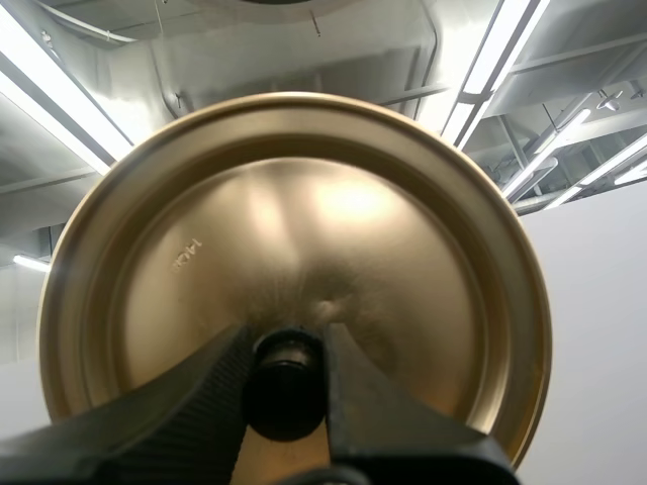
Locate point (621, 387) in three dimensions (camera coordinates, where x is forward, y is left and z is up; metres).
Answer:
(0.401, -0.299, -0.150)

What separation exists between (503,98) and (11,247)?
12.458 feet

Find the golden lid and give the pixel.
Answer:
[334,212]

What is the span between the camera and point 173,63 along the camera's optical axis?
5.974 feet

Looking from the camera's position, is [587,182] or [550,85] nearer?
[550,85]

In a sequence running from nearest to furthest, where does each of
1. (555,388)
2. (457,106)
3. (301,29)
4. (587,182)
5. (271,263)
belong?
(271,263), (555,388), (301,29), (457,106), (587,182)

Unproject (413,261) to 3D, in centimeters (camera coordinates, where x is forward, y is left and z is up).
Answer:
(14.8, -3.1, -0.7)

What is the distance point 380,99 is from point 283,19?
936mm

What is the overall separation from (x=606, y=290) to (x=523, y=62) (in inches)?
83.48

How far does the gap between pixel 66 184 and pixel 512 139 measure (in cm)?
383.8

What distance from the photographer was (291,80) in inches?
75.25

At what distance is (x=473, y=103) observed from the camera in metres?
2.117

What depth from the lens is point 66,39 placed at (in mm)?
1742

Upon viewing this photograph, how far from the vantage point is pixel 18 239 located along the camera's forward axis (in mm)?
3141

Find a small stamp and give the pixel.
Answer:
(189,254)

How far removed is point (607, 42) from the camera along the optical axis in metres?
2.162

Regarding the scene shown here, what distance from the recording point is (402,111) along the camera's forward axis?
2.245m

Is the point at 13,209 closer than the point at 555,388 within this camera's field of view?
No

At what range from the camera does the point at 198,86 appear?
1845 millimetres
